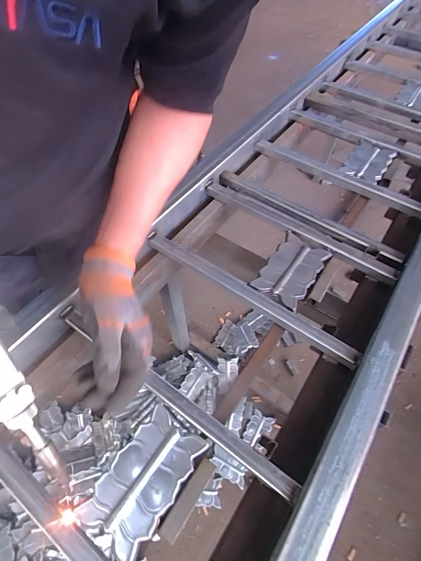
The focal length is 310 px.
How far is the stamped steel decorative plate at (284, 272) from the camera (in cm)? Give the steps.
Edges: (320, 248), (282, 305)
True size ~ 10.9 cm
Size in pixels = sqrt((320 - 282)**2 + (305 - 248)**2) = 69 px
Depth = focal length * true size / size in pixels = 310 * 10.9 / 69 = 49.0 cm
